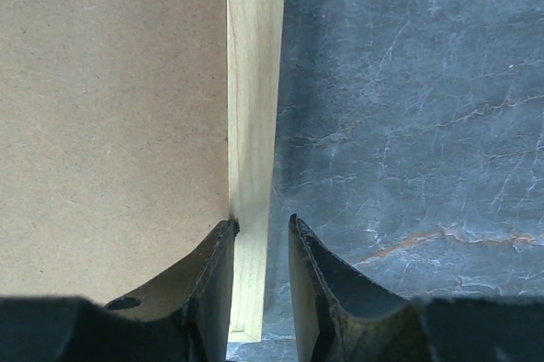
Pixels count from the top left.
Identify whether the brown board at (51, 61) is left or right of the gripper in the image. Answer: left
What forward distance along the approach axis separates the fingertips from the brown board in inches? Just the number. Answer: 1.0
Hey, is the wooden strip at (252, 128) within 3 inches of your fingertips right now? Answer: Yep
